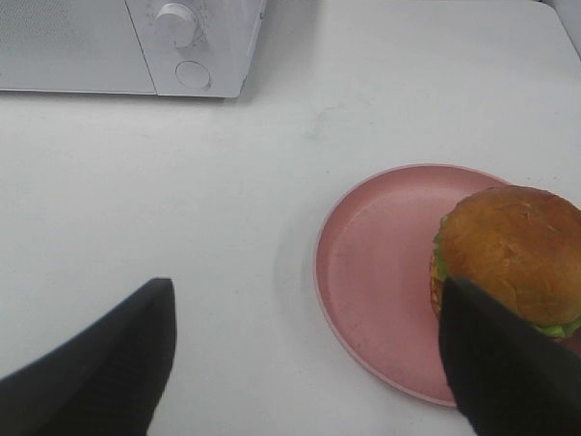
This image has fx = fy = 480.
Question: If I drag the round button at (x=191, y=73) straight toward the burger, which way does it move in the image, left or right?
Answer: Right

Question: If the burger had been mistakenly moved to exactly where the round button at (x=191, y=73) is, which way would it need to go back in the image, left or right?
Answer: Right

Question: Trimming the picture strip by strip from its bottom, does the round button at (x=191, y=73) survive longer than the burger?
Answer: Yes

